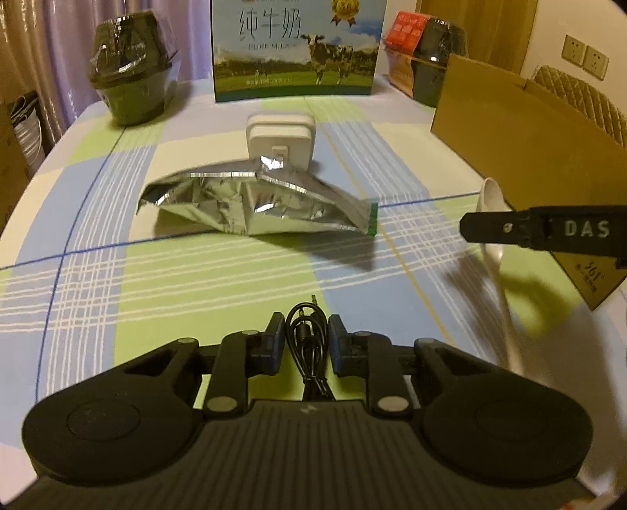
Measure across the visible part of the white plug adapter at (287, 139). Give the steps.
Actual size ~ 6.0 cm
Endpoints: (245, 135), (314, 143)
Size in pixels = sqrt((314 - 245)**2 + (143 - 135)**2) = 69 px
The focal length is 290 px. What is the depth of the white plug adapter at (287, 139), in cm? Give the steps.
Depth = focal length * actual size / size in pixels = 290 * 6.0 / 69 = 25.2 cm
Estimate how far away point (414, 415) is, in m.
0.057
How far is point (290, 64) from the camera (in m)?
0.387
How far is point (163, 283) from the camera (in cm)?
19.0
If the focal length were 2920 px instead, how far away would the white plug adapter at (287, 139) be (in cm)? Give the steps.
Depth = focal length * actual size / size in pixels = 2920 * 6.0 / 69 = 253.9 cm
